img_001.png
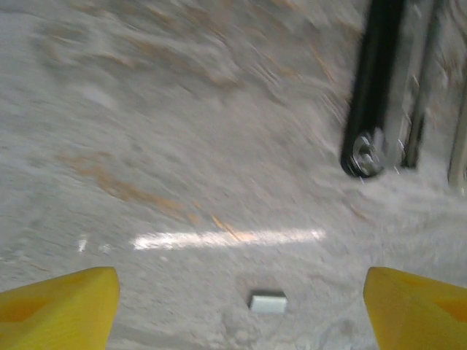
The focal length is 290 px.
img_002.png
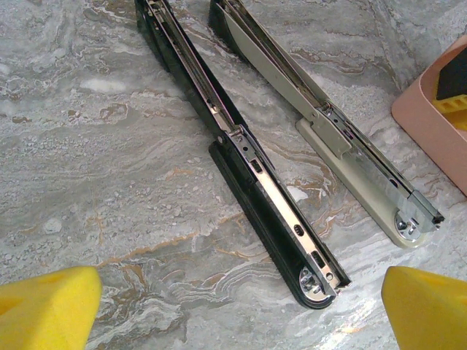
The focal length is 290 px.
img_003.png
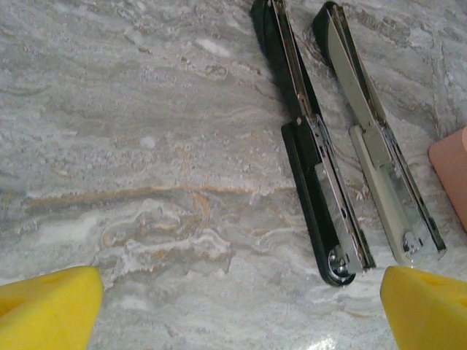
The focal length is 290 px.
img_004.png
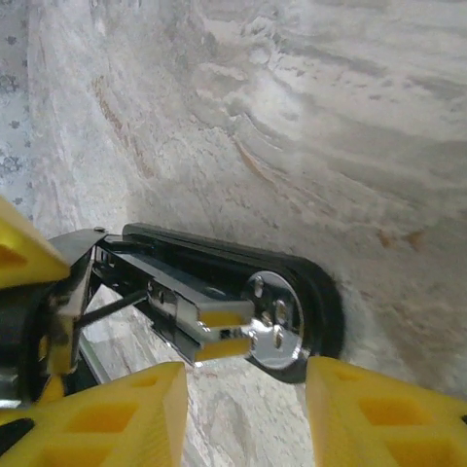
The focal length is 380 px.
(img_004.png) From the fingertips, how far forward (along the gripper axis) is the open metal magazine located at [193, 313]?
Around 21 mm
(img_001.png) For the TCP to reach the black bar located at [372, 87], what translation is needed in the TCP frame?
Right 81 mm / up 45 mm / forward 115 mm
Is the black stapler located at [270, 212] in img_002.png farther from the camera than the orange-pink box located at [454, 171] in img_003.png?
No
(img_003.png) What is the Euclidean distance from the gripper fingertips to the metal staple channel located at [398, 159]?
Around 246 mm
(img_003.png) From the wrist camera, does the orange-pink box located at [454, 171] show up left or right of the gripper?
Right
